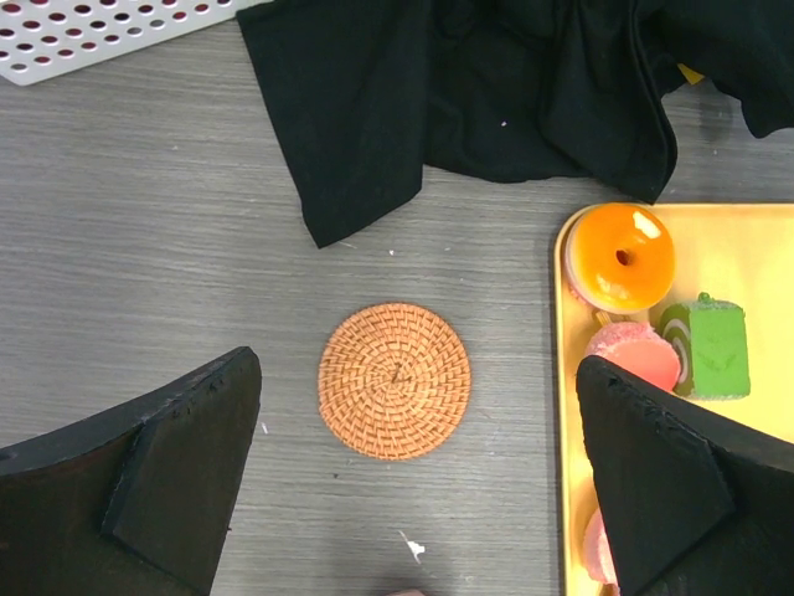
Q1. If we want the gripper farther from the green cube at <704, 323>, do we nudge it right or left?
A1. left

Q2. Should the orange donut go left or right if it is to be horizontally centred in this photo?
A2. left

